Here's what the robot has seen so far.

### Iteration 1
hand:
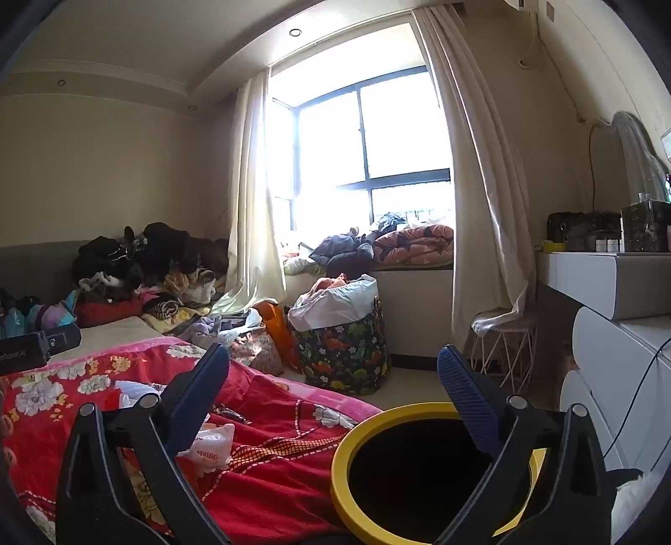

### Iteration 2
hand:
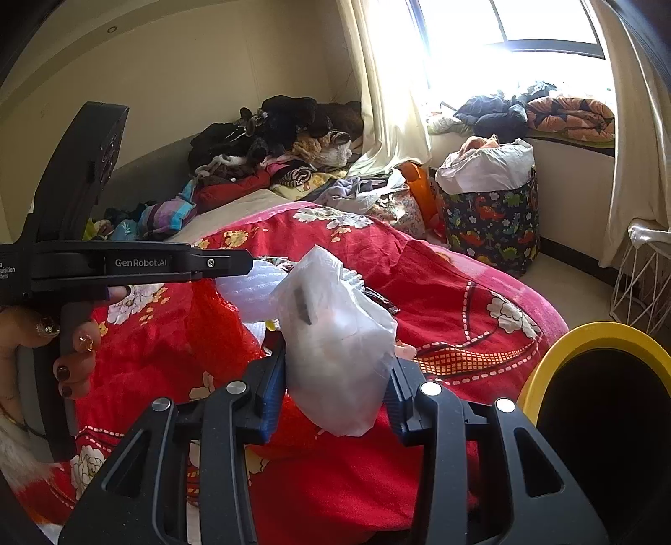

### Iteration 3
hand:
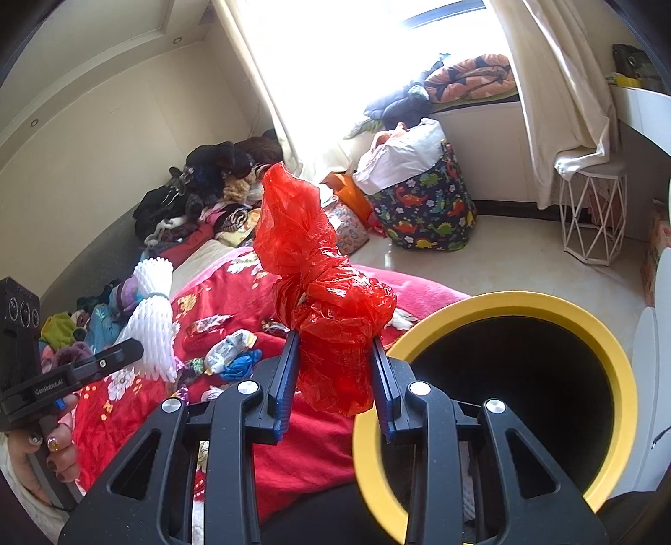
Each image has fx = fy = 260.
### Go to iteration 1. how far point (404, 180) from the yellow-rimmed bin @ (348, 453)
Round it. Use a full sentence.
The real-world distance between point (404, 180) and the yellow-rimmed bin @ (348, 453) is approximately 2.3 m.

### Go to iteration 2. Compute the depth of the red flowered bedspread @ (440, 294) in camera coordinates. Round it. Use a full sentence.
As far as I can tell, the red flowered bedspread @ (440, 294) is 0.3 m from the camera.

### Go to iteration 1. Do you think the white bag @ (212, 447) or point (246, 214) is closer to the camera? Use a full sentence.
Of point (246, 214) and the white bag @ (212, 447), the one nearer the lens is the white bag @ (212, 447).

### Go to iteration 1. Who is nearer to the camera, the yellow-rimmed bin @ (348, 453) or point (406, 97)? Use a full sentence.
From the camera's viewpoint, the closer of the yellow-rimmed bin @ (348, 453) and point (406, 97) is the yellow-rimmed bin @ (348, 453).

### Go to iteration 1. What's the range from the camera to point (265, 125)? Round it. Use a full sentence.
Point (265, 125) sits 1.9 m from the camera.

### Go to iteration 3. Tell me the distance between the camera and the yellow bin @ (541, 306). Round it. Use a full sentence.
The distance between the lens and the yellow bin @ (541, 306) is 0.2 m.

